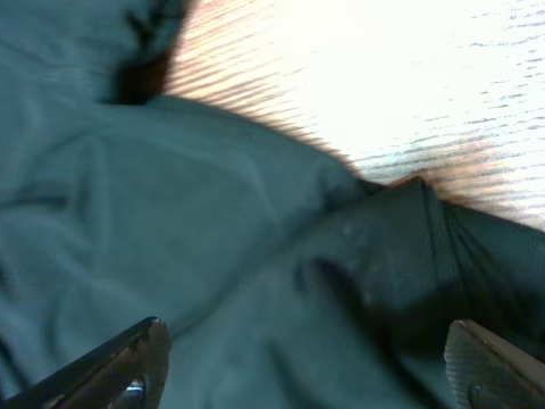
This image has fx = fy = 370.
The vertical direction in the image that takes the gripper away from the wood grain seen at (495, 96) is down.
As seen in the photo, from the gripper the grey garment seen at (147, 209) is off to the left.
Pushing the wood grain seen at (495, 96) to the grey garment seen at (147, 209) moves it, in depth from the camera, farther
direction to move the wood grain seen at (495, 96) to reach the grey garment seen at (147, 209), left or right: left
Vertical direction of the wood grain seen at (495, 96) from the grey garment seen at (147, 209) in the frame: up
